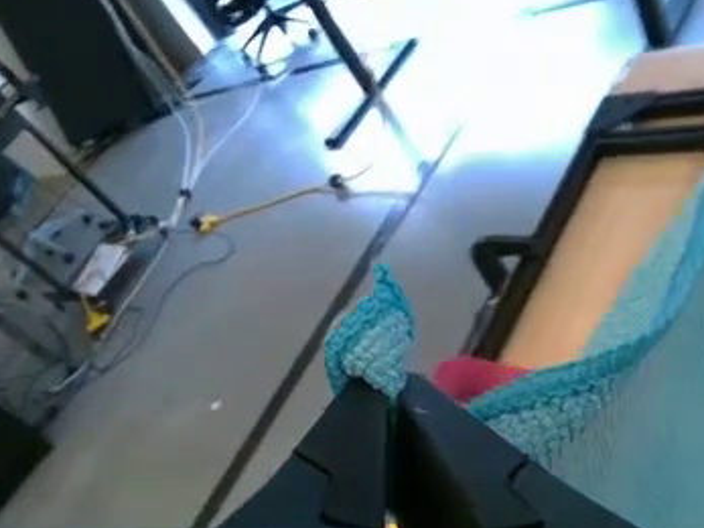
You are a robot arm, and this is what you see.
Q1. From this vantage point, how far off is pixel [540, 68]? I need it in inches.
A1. approx. 101.9 inches

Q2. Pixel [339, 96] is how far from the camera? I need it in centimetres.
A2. approx. 340.9 centimetres

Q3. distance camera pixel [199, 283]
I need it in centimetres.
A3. approx. 291.2 centimetres

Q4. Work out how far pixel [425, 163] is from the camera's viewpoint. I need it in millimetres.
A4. approx. 2566 millimetres

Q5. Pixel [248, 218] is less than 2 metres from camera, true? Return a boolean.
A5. false

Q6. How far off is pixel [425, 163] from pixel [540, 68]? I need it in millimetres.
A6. approx. 579 millimetres

